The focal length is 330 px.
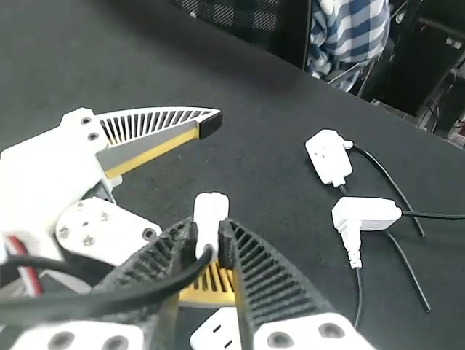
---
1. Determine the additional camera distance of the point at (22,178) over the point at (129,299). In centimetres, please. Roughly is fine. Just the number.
6
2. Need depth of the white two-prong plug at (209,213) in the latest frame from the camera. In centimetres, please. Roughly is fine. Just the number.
14
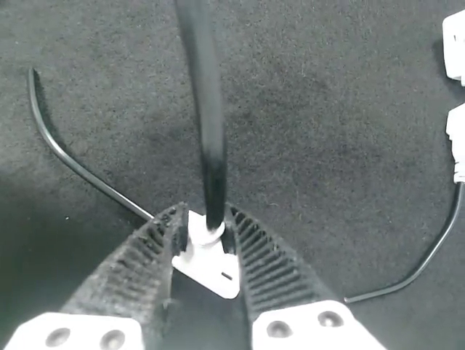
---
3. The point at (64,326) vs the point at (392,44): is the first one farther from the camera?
no
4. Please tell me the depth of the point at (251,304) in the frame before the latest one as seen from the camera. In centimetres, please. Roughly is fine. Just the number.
9
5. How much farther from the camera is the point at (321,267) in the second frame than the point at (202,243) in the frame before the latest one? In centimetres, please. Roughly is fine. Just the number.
7
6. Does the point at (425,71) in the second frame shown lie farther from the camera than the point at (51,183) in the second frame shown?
yes
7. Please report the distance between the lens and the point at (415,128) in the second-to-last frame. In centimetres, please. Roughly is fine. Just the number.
37
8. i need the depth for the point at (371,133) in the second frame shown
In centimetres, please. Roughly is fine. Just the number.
23
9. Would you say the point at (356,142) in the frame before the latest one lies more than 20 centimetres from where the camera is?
yes
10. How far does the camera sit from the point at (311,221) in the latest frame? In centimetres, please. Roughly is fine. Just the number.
21
